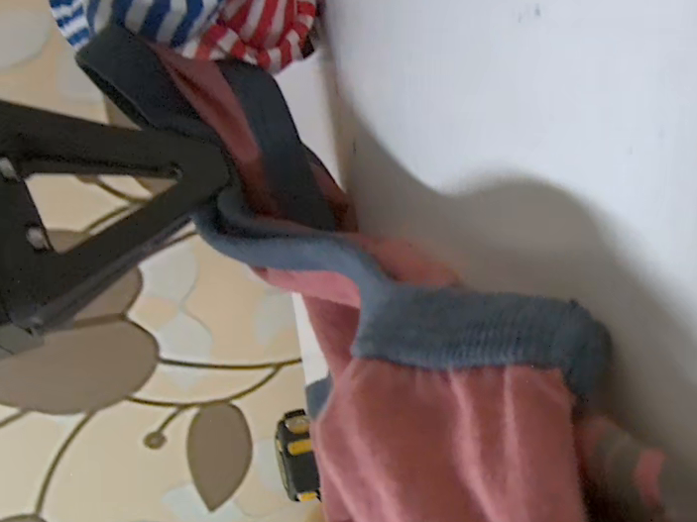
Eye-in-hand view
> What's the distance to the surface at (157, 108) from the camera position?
29.4 cm
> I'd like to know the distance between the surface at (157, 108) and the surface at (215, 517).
55.7 cm
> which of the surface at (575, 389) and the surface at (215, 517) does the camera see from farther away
the surface at (215, 517)
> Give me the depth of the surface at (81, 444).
70.6 cm
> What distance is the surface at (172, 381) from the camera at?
70.9 cm
